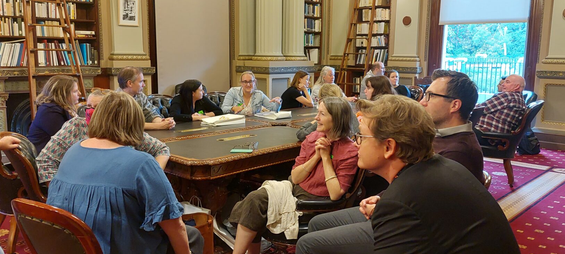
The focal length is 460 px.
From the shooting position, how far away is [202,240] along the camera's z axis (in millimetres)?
2022

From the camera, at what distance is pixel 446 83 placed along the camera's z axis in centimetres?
241

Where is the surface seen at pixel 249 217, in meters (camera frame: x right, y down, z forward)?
(-0.17, 0.48, 2.42)

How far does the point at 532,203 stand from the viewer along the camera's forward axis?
4187 millimetres

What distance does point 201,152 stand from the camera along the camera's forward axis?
2870mm

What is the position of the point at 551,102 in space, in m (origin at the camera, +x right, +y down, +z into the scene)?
(3.89, -0.35, 6.63)

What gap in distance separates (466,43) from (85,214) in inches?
289

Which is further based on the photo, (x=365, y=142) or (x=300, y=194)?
(x=300, y=194)

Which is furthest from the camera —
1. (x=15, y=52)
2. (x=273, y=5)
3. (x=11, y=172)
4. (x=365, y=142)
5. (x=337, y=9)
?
(x=337, y=9)

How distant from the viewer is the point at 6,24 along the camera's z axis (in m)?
5.57

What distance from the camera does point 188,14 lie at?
7099mm

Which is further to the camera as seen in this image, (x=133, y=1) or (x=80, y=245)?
(x=133, y=1)

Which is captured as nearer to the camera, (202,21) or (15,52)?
(15,52)

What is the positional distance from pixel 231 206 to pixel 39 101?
1479mm

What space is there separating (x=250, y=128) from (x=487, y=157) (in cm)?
288

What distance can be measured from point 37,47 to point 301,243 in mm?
5090

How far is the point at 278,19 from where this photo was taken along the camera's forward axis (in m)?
7.36

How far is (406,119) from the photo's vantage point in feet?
4.64

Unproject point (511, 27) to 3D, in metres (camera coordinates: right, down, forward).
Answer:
(3.60, -1.57, 7.19)

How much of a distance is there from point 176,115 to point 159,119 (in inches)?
16.5

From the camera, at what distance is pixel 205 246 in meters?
2.13

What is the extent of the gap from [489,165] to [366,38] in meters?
3.70

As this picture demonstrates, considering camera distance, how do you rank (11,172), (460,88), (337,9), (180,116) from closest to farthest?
(460,88), (11,172), (180,116), (337,9)
